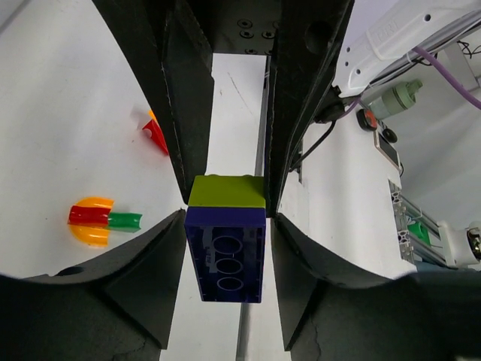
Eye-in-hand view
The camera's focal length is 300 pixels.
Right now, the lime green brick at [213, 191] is 29 millimetres from the gripper tips.
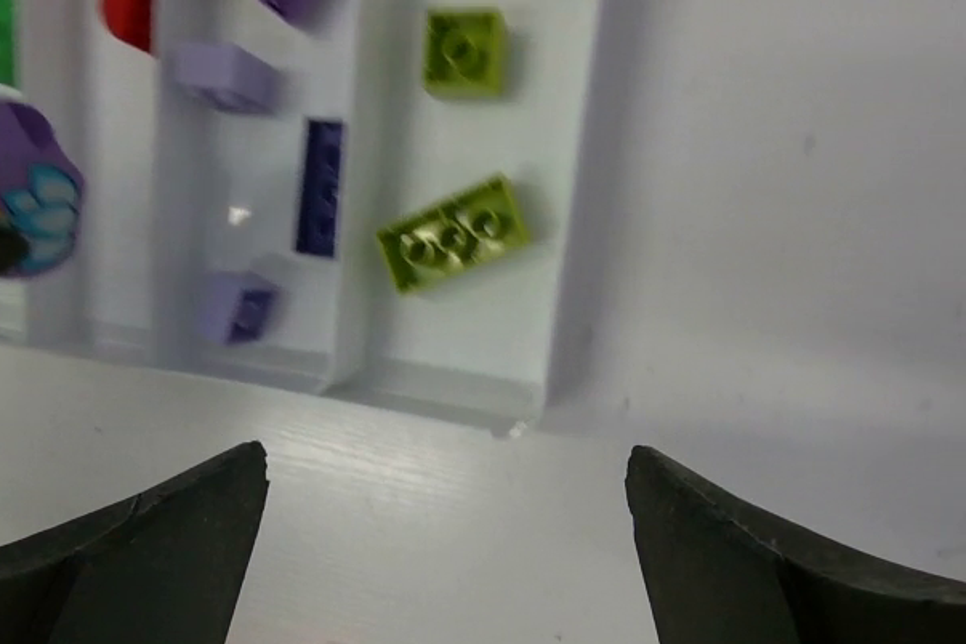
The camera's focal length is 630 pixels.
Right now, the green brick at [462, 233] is 151 millimetres from the gripper tips.
